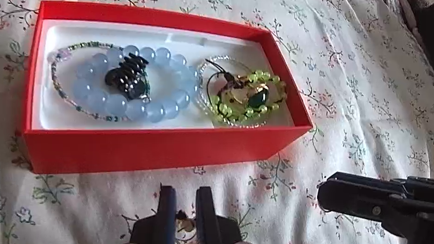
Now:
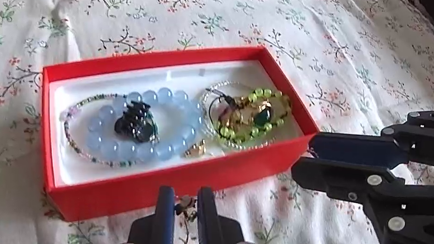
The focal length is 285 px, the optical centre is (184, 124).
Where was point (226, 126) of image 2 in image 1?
[223, 101]
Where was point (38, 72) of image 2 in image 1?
[30, 10]
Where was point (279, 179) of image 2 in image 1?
[260, 166]
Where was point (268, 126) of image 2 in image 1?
[263, 108]
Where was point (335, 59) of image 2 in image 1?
[328, 62]
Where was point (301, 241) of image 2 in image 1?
[272, 234]
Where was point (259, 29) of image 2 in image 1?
[262, 15]
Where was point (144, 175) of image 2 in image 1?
[128, 132]
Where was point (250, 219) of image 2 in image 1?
[226, 201]
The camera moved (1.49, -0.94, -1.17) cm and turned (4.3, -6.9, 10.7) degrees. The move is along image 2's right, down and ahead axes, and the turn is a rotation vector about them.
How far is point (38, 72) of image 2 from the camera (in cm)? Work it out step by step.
Match in image 1: (30, 10)
Lens distortion: too large to triangulate
Estimated depth ≈ 23.1 cm
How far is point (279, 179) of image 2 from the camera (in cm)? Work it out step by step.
Match in image 1: (260, 166)
Lens distortion: too large to triangulate
Estimated depth ≈ 22.2 cm
